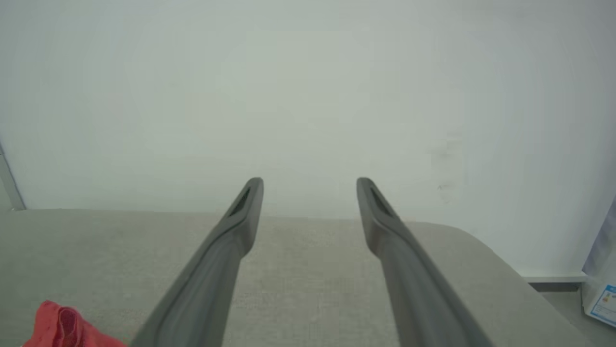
**Along the viewing direction, how far away is the surface at (521, 124)? A rough figure will do. Reply in plain English.**
In camera coordinates, the surface at (521, 124) has a depth of 23 inches.

**How much distance separates the camera from the surface at (481, 37)? A rough figure will do. Reply in plain English.**
The camera depth at the surface at (481, 37) is 21 inches.

**When you look at this photo, can you tell me which of the two, the surface at (56, 181) or the surface at (496, 144), is positioned farther away from the camera that took it? Reply in plain English.**
Measured from the camera, the farther of the surface at (56, 181) and the surface at (496, 144) is the surface at (56, 181).

**How far is the surface at (481, 37) located from the surface at (306, 140)? A rough figure will do. Reply in plain English.**
The 3D distance between the surface at (481, 37) and the surface at (306, 140) comes to 19 inches.

